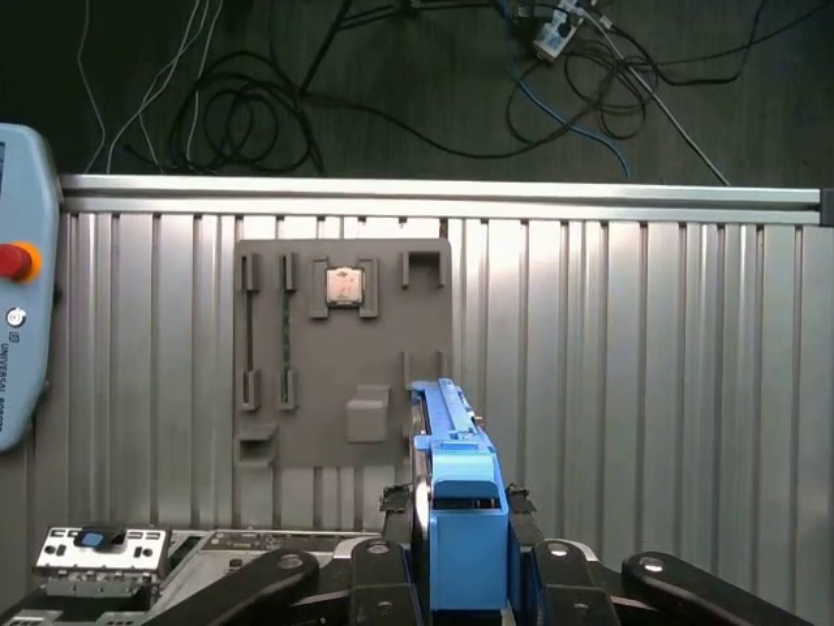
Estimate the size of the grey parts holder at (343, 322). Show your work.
True size: about 21.5 cm
Opposite edges: (343, 240), (343, 464)
Apparent size = 464 - 240 = 224 px
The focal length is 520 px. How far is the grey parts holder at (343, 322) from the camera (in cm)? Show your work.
Depth = focal length * true size / apparent size = 520 * 21.5 / 224 = 49.9 cm
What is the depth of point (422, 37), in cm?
132.5
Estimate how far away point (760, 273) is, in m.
0.51
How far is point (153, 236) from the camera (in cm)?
49.4
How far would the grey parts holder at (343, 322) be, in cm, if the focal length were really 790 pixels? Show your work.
Depth = focal length * true size / apparent size = 790 * 21.5 / 224 = 75.8 cm
